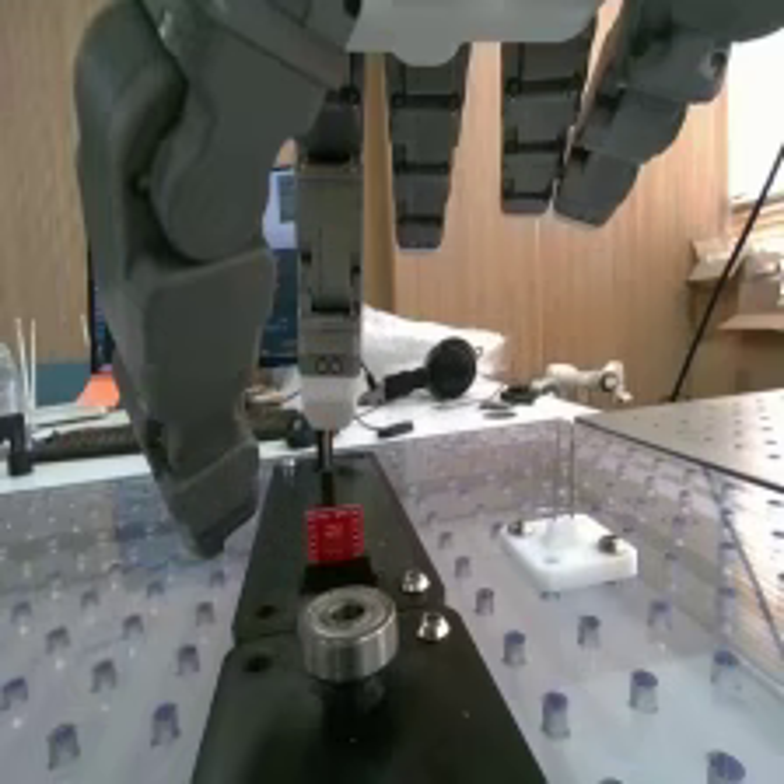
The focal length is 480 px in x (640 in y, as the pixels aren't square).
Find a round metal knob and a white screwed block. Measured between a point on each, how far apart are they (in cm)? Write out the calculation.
Round metal knob: at (348, 631), depth ~ 10.9 cm
White screwed block: at (568, 551), depth ~ 17.7 cm
Difference across the image ~ 7.5 cm
Depth difference = 17.7 - 10.9 = 6.8 cm
Total distance = sqrt(difference across the image**2 + depth difference**2) = sqrt(7.5**2 + 6.8**2) = 10.1 cm
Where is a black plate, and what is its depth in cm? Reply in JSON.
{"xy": [411, 673], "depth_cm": 12.1}
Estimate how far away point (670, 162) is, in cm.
291.5
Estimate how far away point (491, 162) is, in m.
2.651
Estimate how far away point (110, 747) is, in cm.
12.1
